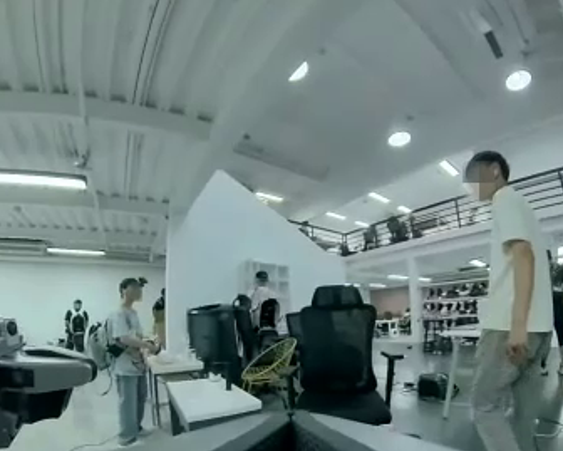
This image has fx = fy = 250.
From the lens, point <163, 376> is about 1.9 m away.
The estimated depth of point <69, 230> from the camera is 4.2 m.
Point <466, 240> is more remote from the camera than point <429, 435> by 3.9 m.
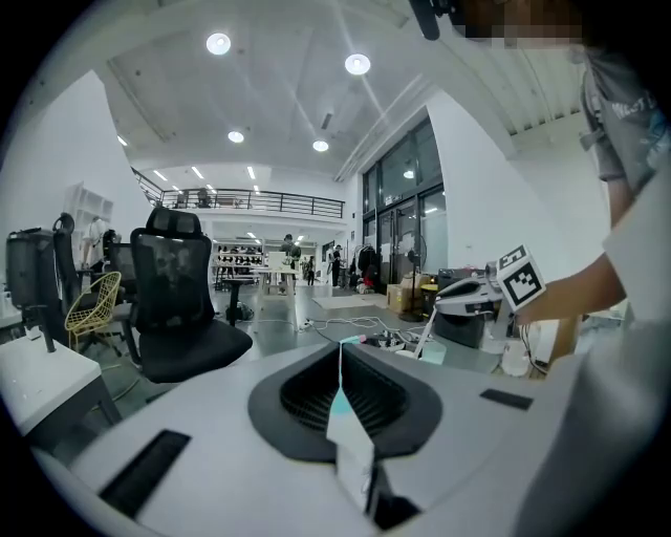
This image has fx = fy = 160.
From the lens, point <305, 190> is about 6.1 m away.
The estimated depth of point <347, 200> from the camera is 6.3 m.
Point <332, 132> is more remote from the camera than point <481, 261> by 2.5 m.
